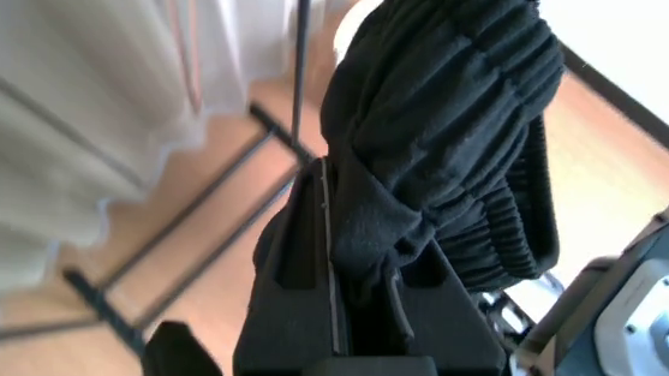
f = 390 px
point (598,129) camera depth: 1501 mm
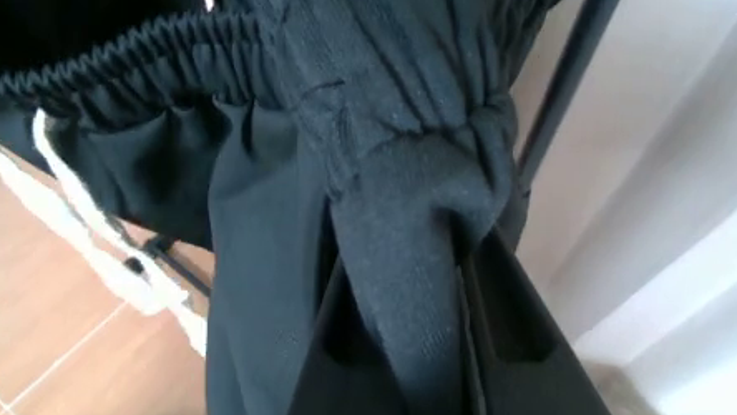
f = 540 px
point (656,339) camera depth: 944 mm
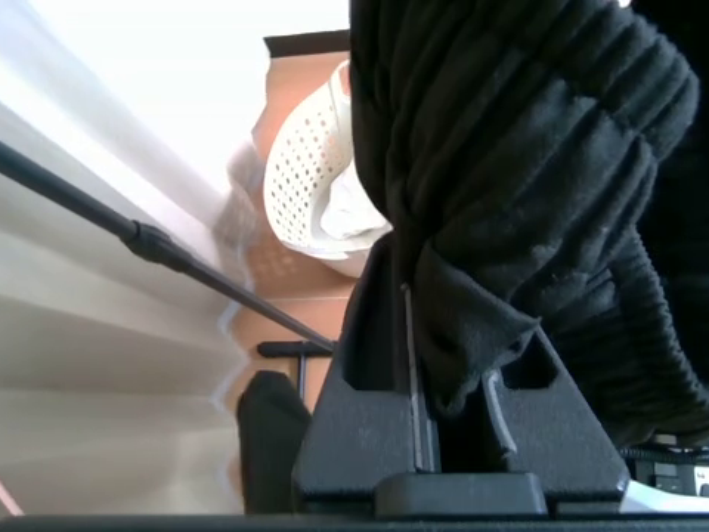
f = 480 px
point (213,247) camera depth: 1259 mm
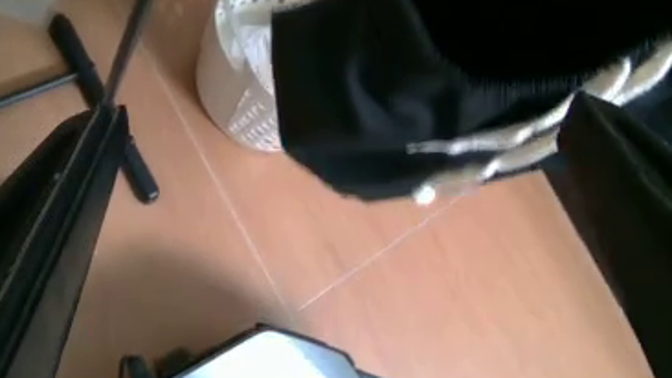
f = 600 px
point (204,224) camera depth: 1238 mm
